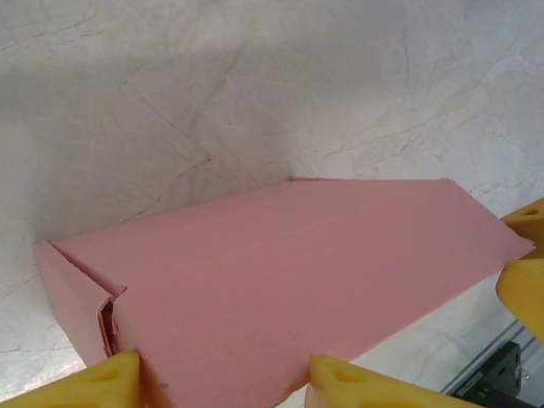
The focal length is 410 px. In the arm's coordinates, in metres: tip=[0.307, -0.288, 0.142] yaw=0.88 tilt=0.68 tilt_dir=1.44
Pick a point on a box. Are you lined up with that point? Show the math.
Box: at (281, 285)
Where the gripper would land if lowered straight down: (226, 378)
Gap right in the image ≈ 0.022 m
Gap up in the image ≈ 0.017 m
Image right, in the arm's axes = (cos(yaw), sin(yaw)) = (cos(0.88), sin(0.88)) = (0.637, 0.771)
Image up, in the arm's axes = (-sin(yaw), cos(yaw)) = (-0.771, 0.637)
Move = gap right · image right + gap up · image up = 0.022 · (0.637, 0.771) + 0.017 · (-0.771, 0.637) = (0.001, 0.028) m
New position = tip + move = (0.307, -0.288) + (0.001, 0.028) = (0.308, -0.260) m
Length of the move = √(0.001² + 0.028²) = 0.028 m
Lined up (within 0.02 m)? 0.028 ≥ 0.02, so no
